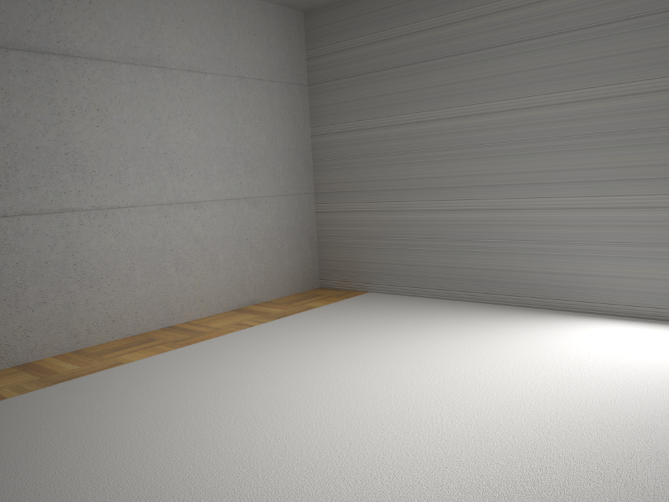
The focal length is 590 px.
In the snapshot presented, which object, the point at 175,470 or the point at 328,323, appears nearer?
the point at 175,470

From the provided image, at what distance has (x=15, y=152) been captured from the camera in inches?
170

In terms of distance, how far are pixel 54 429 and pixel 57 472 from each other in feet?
1.78

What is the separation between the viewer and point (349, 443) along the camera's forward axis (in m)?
2.79

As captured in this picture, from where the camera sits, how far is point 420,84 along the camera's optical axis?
18.5 feet

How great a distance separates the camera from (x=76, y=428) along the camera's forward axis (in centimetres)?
317

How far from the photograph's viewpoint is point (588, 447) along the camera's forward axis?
2616mm

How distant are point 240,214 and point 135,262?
122 cm

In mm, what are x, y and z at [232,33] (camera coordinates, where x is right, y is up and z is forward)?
(-1017, 2167, 5765)

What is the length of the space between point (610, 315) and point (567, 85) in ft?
6.21

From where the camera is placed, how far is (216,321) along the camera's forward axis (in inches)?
214

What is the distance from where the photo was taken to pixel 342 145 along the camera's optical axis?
20.9ft

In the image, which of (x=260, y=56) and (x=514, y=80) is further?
(x=260, y=56)

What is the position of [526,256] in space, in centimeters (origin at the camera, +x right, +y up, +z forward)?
(168, -4, 519)

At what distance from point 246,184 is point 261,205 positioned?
29 cm

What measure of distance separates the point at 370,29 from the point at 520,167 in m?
2.16

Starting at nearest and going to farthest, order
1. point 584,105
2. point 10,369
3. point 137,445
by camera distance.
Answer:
1. point 137,445
2. point 10,369
3. point 584,105

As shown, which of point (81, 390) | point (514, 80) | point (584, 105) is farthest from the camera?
point (514, 80)

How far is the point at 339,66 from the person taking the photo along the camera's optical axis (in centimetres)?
627

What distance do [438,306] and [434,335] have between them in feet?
3.35

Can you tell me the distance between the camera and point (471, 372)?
3.65 metres

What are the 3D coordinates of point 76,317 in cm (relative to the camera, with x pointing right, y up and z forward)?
(-203, -52, 473)

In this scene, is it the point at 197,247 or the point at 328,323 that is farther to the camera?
the point at 197,247
